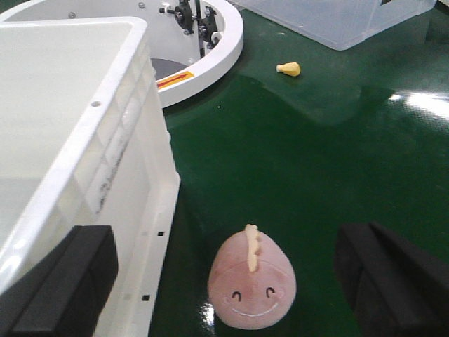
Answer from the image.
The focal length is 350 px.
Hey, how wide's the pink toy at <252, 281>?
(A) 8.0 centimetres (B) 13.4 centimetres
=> A
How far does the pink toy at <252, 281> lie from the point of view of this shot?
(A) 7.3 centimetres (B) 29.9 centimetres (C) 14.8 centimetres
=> B
